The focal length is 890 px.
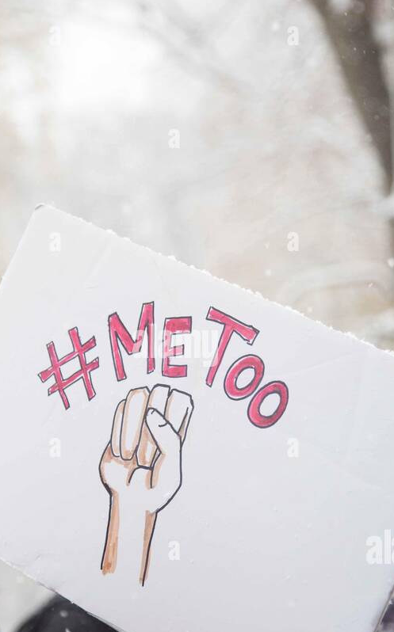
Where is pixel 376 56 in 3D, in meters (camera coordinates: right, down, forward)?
(0.83, -1.19, 4.25)

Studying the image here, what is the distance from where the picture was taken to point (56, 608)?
1859 mm

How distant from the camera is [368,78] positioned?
4.36 m

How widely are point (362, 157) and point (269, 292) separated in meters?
1.06

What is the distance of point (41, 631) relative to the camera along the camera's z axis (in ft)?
6.04

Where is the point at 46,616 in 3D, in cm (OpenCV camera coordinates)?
(-32, 65, 187)

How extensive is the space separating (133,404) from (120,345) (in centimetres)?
8

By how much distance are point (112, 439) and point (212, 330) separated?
187mm

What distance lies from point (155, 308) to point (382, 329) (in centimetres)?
312

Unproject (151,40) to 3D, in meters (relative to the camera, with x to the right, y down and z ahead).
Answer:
(-0.24, -1.45, 4.83)

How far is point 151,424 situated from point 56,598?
0.95 metres

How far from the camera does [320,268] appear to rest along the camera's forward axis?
15.8ft

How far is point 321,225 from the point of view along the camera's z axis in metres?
5.17

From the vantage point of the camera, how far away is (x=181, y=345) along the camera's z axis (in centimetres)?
111

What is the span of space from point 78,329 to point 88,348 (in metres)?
0.03

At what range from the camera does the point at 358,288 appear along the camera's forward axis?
456cm

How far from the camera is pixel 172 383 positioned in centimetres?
111

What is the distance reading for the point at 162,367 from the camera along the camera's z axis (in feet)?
3.67
